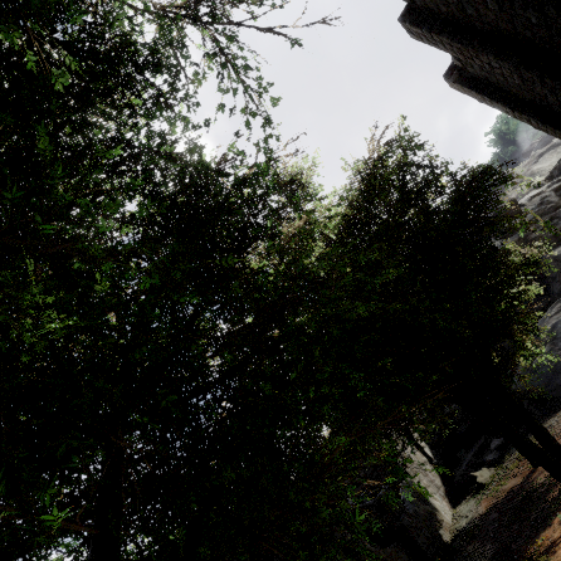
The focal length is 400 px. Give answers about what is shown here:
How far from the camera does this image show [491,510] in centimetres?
1616

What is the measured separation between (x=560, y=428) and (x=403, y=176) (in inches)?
591

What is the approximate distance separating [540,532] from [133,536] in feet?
40.5

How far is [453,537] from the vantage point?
56.0 ft

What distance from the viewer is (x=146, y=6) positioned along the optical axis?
324cm

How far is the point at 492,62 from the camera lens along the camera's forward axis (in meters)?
11.3

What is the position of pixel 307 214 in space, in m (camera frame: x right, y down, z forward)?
(0.24, -0.60, 3.61)

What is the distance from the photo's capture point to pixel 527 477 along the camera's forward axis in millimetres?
15757

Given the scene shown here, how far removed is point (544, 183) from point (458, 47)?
21875mm

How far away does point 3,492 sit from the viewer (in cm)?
187

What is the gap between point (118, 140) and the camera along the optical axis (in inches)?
121

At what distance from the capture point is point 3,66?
252 centimetres

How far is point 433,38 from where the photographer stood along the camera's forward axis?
12311 millimetres

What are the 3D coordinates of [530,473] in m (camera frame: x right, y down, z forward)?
(9.81, 7.56, 15.98)

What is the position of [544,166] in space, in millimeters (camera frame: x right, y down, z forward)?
(29861, -12963, 45034)
